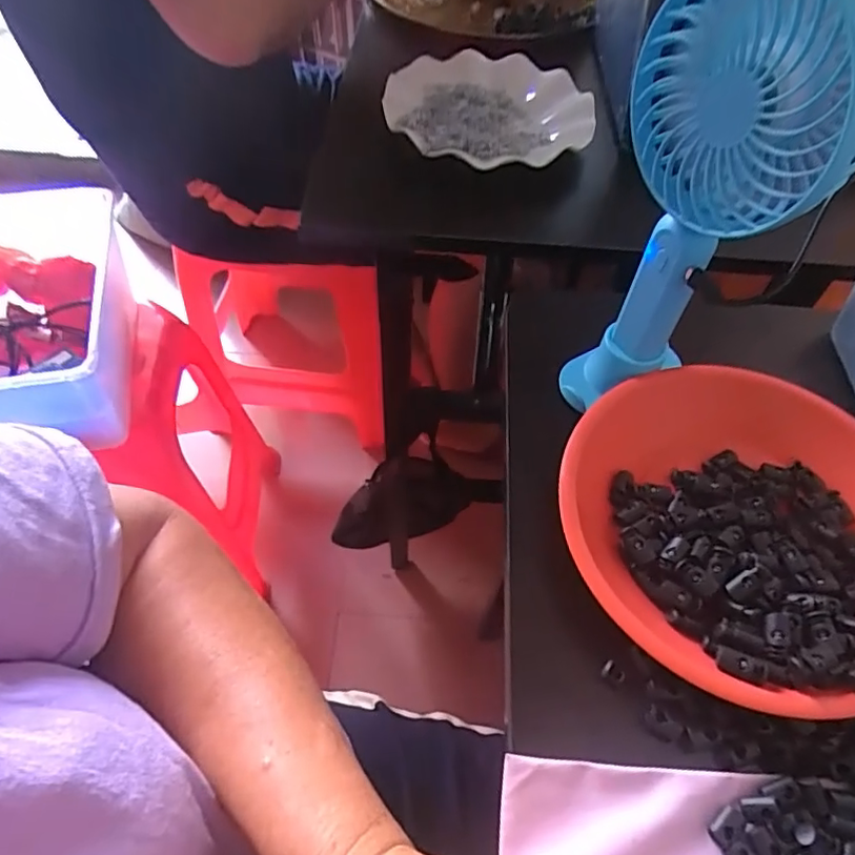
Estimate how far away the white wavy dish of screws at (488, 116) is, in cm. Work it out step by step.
Edge pixels: (383, 110), (595, 110)
Actual size ≈ 19.3 cm
Size in the image = 595 - 383 = 212 px
Focal length ≈ 600 px
Depth = focal length · actual size / size in the image = 600 · 19.3 / 212 = 54.6 cm
